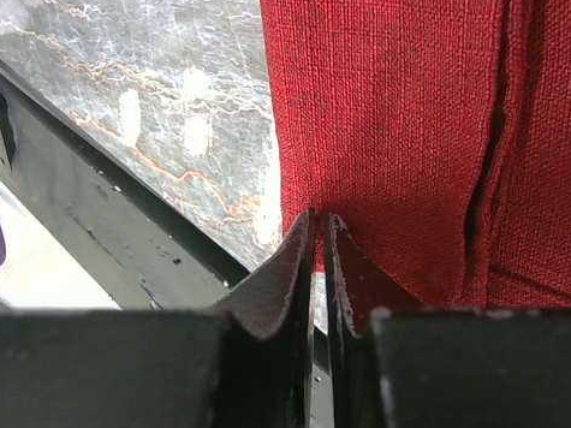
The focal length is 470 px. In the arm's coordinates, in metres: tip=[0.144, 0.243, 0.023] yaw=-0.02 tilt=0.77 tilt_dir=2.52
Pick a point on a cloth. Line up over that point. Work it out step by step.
Cloth: pixel (489, 37)
Going straight down, the gripper lands at: (345, 205)
Offset right in the picture ≈ 0.040 m
Offset up in the picture ≈ 0.062 m
Picture right, in the arm's axes = (cos(yaw), sin(yaw)) = (cos(-0.02), sin(-0.02)) = (1.000, -0.020)
Picture up, in the arm's axes = (-sin(yaw), cos(yaw)) = (0.020, 1.000)
Move = offset right * picture right + offset up * picture up = 0.040 * (1.000, -0.020) + 0.062 * (0.020, 1.000) = (0.041, 0.061) m
New position = tip + move = (0.144, 0.243) + (0.041, 0.061) = (0.185, 0.304) m
Length of the move = sqrt(0.041^2 + 0.061^2) = 0.073 m
Lined up before moving (within 0.02 m)? 0.073 >= 0.02, so no
